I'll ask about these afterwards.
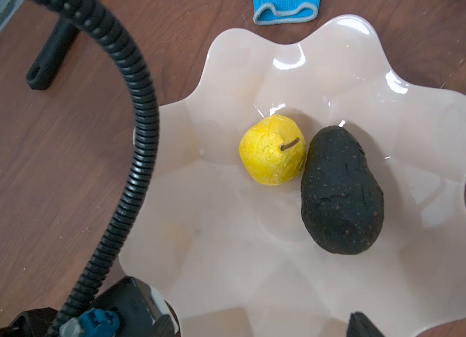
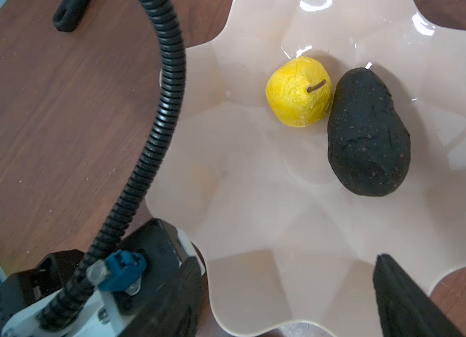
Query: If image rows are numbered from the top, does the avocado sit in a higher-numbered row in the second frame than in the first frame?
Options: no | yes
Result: no
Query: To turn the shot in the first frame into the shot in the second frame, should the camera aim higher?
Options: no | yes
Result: no
